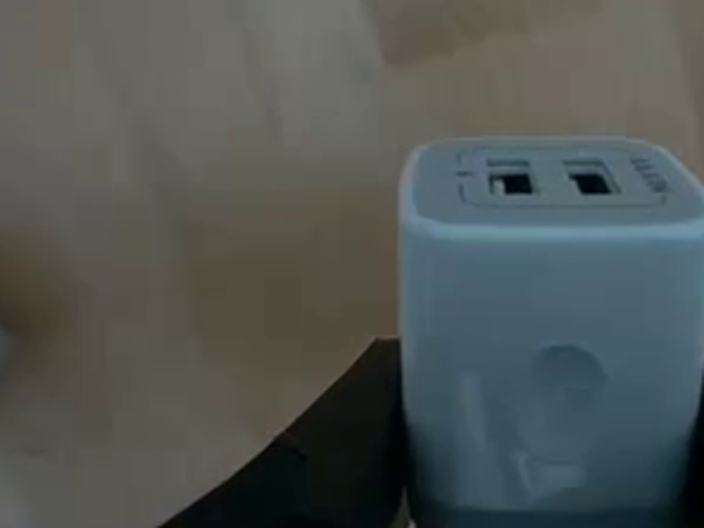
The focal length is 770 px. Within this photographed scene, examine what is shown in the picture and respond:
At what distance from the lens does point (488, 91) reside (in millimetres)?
116

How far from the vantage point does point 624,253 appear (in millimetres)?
69

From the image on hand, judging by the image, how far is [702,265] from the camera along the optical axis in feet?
0.229

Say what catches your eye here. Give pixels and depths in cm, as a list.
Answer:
- white wall adapter (562, 338): 7.3 cm

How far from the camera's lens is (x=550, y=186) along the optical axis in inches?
3.09

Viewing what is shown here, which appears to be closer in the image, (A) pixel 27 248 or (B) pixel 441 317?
(B) pixel 441 317

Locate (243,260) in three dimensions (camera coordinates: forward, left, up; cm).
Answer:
(12.8, 1.7, 0.1)

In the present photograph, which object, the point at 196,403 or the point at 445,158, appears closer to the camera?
the point at 445,158

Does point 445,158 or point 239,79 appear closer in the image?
point 445,158

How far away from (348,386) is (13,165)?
7.5 centimetres

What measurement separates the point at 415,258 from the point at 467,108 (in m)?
0.051

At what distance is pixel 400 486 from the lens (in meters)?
0.079

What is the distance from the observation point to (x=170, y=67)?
12.3cm

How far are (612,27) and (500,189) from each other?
0.160 feet

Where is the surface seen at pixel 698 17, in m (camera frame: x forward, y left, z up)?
(0.108, -0.052, 0.037)

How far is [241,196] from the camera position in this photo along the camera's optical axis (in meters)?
0.126

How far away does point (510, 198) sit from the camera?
76 millimetres
